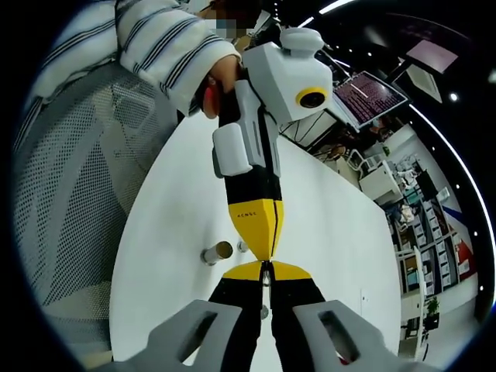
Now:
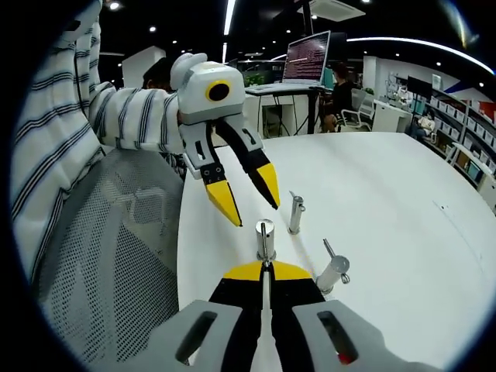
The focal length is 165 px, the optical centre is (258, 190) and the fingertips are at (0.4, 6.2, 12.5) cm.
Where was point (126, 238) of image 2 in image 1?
[93, 163]
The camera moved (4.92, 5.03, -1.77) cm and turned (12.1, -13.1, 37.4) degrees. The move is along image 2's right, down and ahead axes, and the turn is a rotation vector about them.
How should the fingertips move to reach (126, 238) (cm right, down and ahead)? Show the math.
Same point in image 1: (93, 163)
Lens distortion: too large to triangulate
Depth by eye ~ 17.5 cm
Right of the camera ~ -19.3 cm
Down from the camera ~ 7.1 cm
Offset = (right, down, depth) - fingertips = (-19.3, 7.1, 17.5) - (0.4, 6.2, 12.5) = (-19.7, 0.9, 5.0) cm
Would the fingertips close on that exact spot? no
